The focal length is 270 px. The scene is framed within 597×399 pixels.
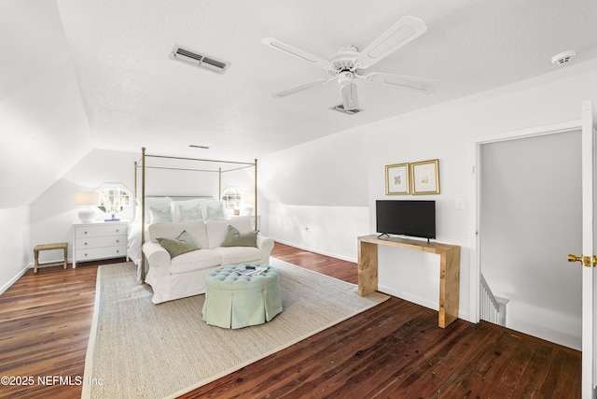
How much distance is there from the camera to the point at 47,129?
270 centimetres

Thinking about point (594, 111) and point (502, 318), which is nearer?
point (594, 111)

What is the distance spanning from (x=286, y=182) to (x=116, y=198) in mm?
3623

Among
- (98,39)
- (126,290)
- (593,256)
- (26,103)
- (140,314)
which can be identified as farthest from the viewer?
(126,290)

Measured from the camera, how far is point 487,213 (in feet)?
13.3

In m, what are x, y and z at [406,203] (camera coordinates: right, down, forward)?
(1.29, 0.04, 3.21)

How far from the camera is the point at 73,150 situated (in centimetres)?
399

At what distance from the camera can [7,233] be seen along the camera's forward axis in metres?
3.76

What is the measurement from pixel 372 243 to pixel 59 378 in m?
3.17

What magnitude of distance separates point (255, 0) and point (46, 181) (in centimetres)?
475

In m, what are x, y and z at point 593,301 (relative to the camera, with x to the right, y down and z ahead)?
(1.60, 0.55, 1.45)

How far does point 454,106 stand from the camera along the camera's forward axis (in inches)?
114

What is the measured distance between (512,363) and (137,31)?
141 inches

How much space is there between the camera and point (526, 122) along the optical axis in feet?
7.98

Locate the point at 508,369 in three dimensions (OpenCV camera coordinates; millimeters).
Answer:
(1615, 1303, 2057)

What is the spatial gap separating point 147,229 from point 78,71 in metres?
2.39

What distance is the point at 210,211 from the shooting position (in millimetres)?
5832

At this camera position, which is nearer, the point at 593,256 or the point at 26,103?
the point at 593,256

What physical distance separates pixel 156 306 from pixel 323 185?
3.41 metres

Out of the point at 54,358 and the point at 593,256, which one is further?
the point at 54,358

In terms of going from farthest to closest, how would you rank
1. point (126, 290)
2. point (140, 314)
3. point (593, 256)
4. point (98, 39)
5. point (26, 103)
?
point (126, 290)
point (140, 314)
point (26, 103)
point (98, 39)
point (593, 256)

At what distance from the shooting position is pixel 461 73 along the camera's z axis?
223 cm

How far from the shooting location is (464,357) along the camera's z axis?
221cm
